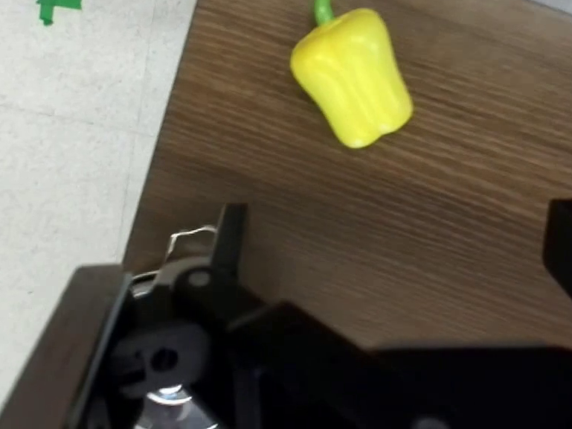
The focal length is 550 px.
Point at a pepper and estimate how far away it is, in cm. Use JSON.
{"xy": [352, 75], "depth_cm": 22.8}
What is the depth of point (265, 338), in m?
0.088
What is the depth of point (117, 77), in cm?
95.3
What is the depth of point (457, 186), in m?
0.288
